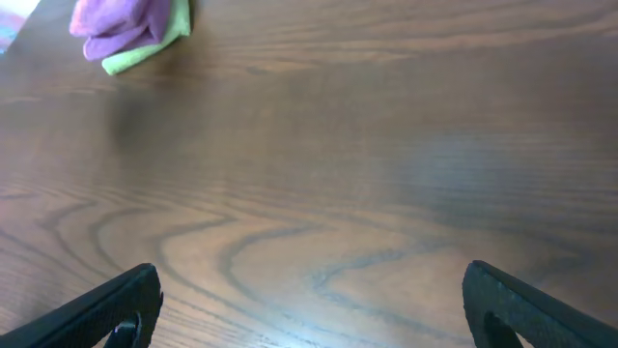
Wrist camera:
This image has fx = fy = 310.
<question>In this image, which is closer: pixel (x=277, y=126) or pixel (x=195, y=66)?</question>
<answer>pixel (x=277, y=126)</answer>
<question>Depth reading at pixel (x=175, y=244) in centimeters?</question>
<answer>33.4cm</answer>
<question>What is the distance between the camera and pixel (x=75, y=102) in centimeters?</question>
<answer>52.9cm</answer>
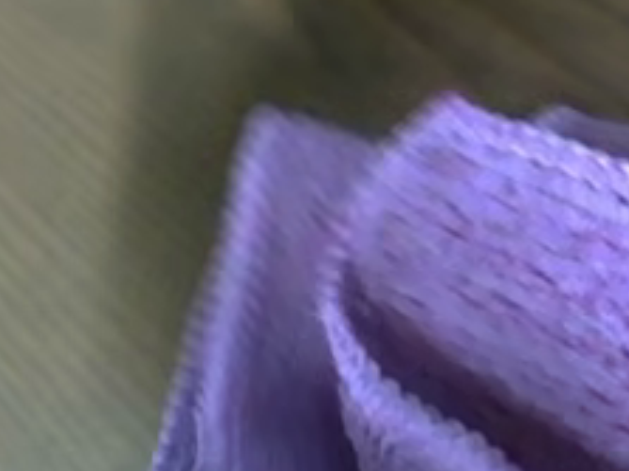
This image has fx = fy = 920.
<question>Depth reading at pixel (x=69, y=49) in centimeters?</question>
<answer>24.7cm</answer>
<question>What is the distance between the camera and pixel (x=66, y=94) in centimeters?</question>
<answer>24.0cm</answer>
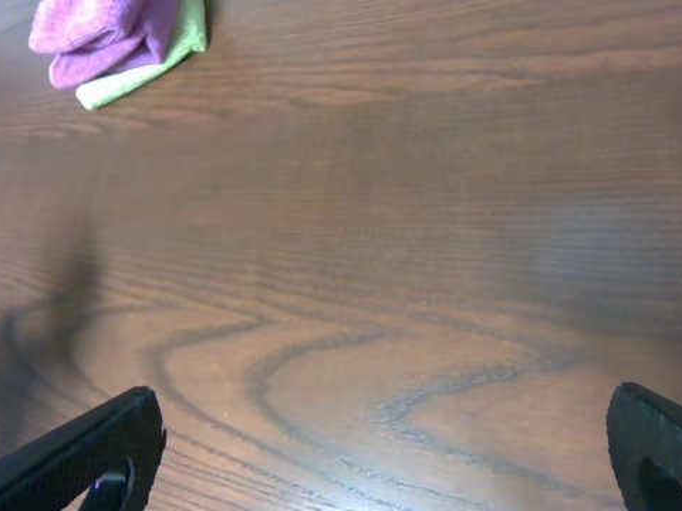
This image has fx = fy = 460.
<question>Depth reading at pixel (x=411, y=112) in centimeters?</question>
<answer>33.7cm</answer>
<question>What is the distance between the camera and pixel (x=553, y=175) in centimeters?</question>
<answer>27.0cm</answer>
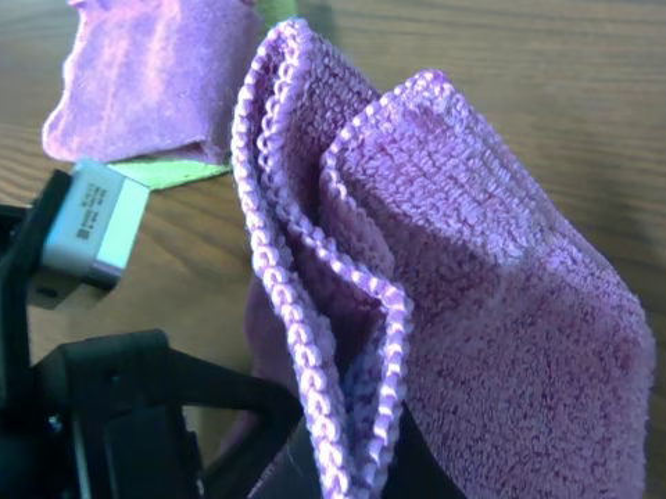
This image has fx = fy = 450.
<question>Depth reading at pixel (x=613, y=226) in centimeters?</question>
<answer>18.8cm</answer>
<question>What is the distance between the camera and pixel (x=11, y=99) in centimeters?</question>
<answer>45.5cm</answer>
